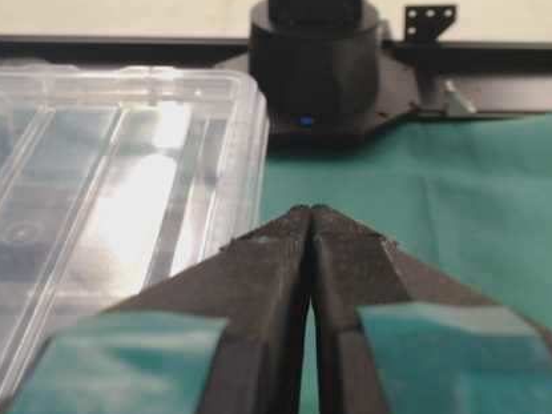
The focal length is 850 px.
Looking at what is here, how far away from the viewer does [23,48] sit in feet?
2.285

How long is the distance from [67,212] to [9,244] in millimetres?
34

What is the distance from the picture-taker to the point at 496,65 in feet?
2.322

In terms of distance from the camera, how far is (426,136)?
2.086ft

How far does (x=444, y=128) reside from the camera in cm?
64.0

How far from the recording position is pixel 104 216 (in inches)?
18.06

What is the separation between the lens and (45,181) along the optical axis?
47.6cm

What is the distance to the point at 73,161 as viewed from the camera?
486 mm

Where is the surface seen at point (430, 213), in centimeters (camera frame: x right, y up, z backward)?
(10.3, -0.4, -56.2)

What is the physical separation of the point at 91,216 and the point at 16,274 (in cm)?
5.2

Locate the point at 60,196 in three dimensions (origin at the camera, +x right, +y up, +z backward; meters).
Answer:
(-0.118, 0.006, -0.468)

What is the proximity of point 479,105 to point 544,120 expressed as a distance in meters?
0.054

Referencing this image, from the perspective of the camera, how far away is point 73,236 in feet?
1.459

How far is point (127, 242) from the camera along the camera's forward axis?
445mm

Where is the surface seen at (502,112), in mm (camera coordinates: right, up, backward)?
(175, 73, -649)
